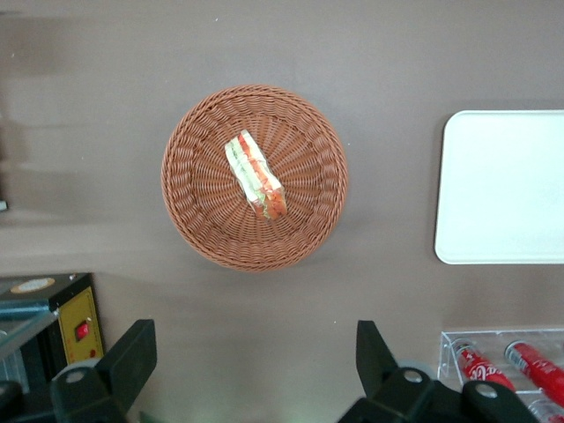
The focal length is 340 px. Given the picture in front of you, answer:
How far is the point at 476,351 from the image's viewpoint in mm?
614

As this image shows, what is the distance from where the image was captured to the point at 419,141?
1.899 ft

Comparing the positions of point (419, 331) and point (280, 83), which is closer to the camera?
point (280, 83)

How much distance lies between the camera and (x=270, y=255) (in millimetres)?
579

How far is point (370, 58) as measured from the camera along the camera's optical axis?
0.554 metres

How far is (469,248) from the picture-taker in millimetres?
611

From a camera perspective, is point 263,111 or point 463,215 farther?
point 463,215

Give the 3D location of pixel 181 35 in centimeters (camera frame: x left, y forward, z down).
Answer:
(16.5, 54.8, -29.1)

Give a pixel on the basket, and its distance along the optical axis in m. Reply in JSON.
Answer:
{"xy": [199, 178], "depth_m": 0.582}

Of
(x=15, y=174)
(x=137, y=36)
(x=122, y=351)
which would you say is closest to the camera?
(x=122, y=351)

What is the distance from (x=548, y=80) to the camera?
560mm

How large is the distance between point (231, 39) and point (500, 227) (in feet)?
1.854

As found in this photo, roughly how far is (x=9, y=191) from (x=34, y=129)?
0.398 ft

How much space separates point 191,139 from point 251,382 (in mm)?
471

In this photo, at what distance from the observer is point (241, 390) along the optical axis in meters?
0.668

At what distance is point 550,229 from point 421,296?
25.4 cm

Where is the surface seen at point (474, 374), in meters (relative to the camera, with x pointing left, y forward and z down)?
(-0.315, 0.563, 0.263)

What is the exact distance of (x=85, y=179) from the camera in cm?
59.1
